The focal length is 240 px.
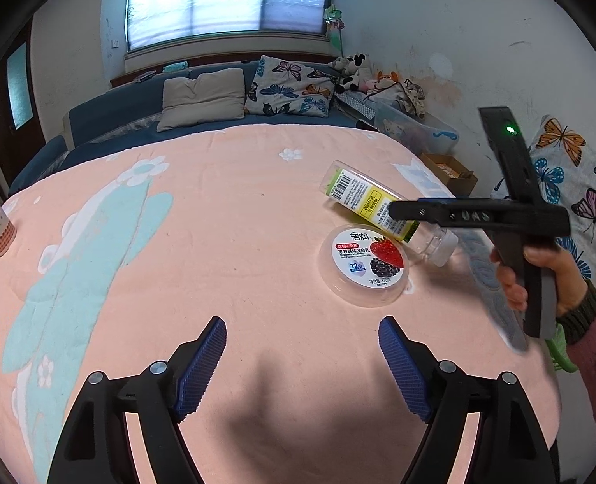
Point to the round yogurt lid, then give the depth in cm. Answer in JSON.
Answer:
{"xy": [364, 267], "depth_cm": 21.4}

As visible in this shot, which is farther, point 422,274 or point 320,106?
point 320,106

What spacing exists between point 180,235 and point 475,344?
1.112 ft

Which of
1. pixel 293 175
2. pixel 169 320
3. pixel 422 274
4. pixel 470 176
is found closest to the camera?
pixel 169 320

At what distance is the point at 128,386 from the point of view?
58 mm

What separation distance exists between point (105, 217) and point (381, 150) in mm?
505

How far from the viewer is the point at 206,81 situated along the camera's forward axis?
4.212ft

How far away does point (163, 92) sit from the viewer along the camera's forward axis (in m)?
1.256

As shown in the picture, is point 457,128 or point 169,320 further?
point 457,128

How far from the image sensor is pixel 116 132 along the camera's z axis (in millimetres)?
1290

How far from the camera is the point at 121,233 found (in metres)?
0.243

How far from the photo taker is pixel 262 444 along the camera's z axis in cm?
12.1

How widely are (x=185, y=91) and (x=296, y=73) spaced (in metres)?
0.786

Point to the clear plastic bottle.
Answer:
(373, 204)

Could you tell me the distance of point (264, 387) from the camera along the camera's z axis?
5.96 inches

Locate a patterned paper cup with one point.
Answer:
[1,234]

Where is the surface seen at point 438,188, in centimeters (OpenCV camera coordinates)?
(25.6, -10.2, 37.9)

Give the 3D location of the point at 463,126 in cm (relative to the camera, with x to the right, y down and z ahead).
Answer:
(85.3, -62.0, 91.8)

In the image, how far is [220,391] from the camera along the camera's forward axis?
0.146 metres
